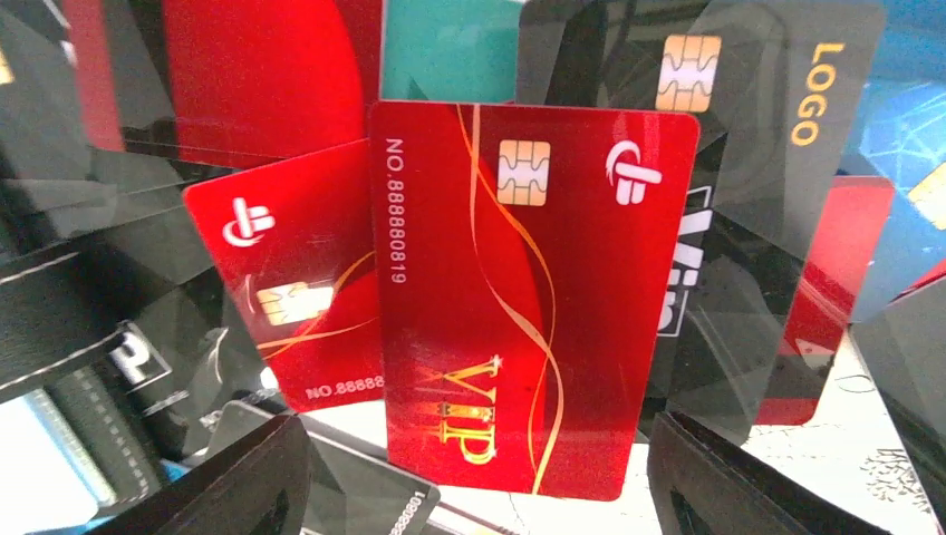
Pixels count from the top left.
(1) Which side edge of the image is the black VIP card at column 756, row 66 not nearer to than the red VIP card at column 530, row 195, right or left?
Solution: left
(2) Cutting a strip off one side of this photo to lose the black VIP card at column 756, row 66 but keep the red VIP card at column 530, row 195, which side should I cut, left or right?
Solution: right
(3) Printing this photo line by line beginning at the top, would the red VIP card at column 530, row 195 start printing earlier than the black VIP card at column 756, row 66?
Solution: no
